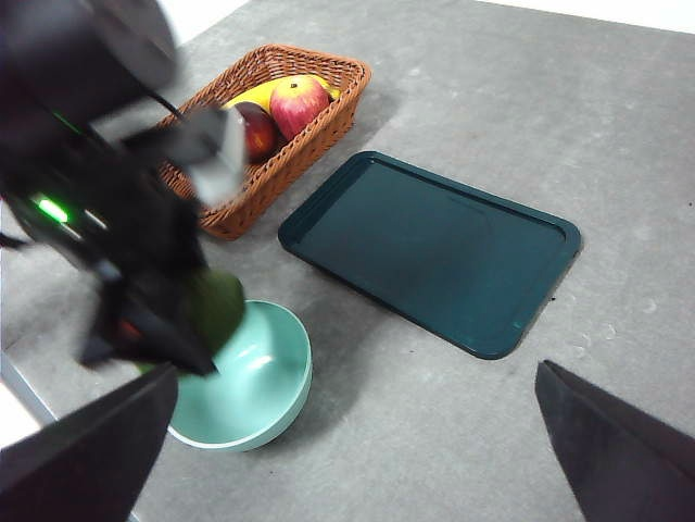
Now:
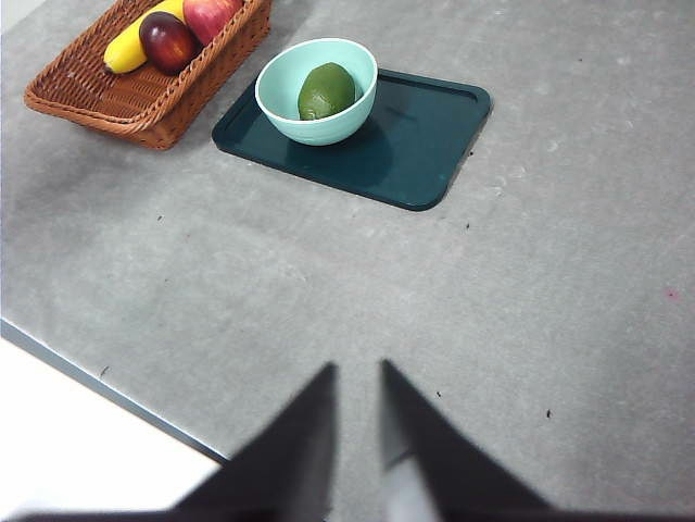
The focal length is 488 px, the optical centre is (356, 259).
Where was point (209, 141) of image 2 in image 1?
[274, 238]
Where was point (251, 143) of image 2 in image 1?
[316, 246]
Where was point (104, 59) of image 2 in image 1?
hidden
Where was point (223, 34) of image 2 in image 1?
[305, 133]
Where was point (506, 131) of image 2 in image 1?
[596, 277]
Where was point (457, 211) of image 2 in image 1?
[530, 369]
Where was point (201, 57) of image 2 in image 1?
[279, 155]
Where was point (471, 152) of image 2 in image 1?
[553, 298]
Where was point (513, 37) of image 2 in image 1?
[612, 166]
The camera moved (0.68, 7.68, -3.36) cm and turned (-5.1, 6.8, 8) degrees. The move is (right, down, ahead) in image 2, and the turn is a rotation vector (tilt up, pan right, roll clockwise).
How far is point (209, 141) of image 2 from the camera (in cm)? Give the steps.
Same point in image 1: (274, 238)
Lens distortion: small
Corrected for the turn = (274, 238) rotated by (5.1, -6.8, -8) degrees = (207, 209)
Shift in y = 209 - 141 = 68 px
Pixels from centre = 209 - 259 = -50 px
Depth = (focal length * move down - pixels from centre * move ahead) / shift = (488 * 7.68 - (-50) * (-3.36)) / 68 = (3747.84 - 168) / 68 = 3579.84 / 68 = 52.6 cm
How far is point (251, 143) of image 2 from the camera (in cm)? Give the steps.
Same point in image 1: (316, 246)
Lens distortion: small
Corrected for the turn = (316, 246) rotated by (5.1, -6.8, -8) degrees = (252, 212)
Shift in y = 212 - 143 = 69 px
Pixels from centre = 212 - 259 = -47 px
Depth = (focal length * move down - pixels from centre * move ahead) / shift = (488 * 7.68 - (-47) * (-3.36)) / 69 = (3747.84 - 157.92) / 69 = 3589.92 / 69 = 52.0 cm
